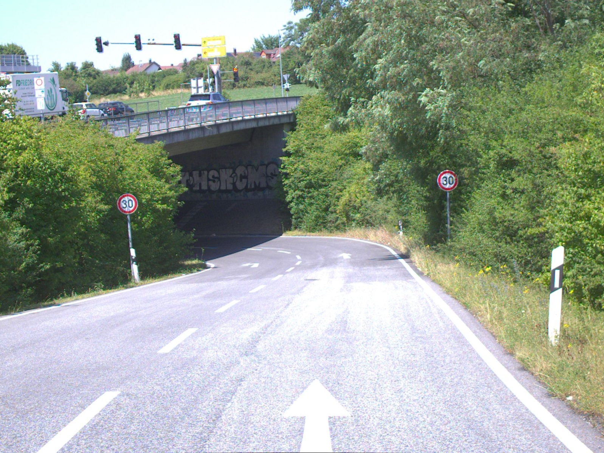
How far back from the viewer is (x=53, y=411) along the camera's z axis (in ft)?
32.2

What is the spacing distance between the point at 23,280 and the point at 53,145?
5.81 metres

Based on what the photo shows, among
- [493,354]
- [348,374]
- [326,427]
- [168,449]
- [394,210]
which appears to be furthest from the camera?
[394,210]

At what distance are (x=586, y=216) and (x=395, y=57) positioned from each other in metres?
14.9

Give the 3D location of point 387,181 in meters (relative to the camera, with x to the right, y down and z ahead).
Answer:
(4.26, -2.21, 64.53)

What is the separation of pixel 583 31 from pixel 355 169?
41.1m

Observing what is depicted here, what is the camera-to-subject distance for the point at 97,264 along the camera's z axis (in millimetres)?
36036

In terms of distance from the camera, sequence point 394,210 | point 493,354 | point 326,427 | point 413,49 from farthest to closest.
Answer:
point 394,210
point 413,49
point 493,354
point 326,427

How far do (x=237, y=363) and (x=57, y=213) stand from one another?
62.3 feet

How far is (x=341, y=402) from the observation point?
10.2 metres

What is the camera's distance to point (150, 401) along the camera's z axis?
1030cm

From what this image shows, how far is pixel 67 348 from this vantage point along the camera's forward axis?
14.7 meters

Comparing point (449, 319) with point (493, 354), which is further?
point (449, 319)

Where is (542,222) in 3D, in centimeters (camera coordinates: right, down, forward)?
(397, -7, 2138)

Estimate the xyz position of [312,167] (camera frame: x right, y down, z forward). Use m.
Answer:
(0.59, -3.25, 70.95)

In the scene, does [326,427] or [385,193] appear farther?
[385,193]

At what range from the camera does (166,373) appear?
1214 centimetres

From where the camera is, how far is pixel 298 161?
238 ft

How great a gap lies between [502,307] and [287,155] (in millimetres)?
61804

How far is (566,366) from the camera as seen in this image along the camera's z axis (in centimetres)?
1116

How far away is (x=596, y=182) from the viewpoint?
18692mm

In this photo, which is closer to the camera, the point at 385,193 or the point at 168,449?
the point at 168,449

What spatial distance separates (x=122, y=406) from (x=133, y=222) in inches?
1168
